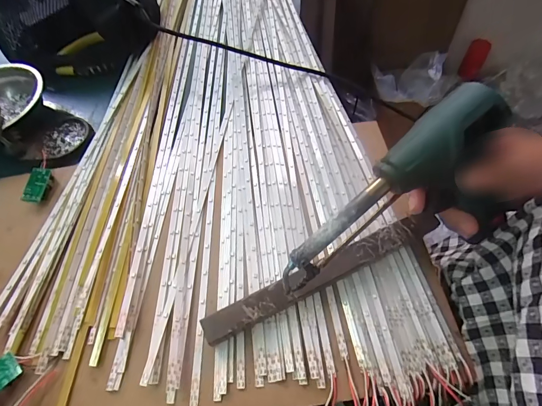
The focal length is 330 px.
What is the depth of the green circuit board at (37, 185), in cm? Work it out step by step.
Opposite edges: (45, 168), (31, 202)
Actual span ≈ 4.0 cm
Span in pixels = sqrt((45 - 31)^2 + (202 - 168)^2) = 37 px
Distance from the camera = focal length * actual span / span in pixels = 330 * 4.0 / 37 = 35.7 cm
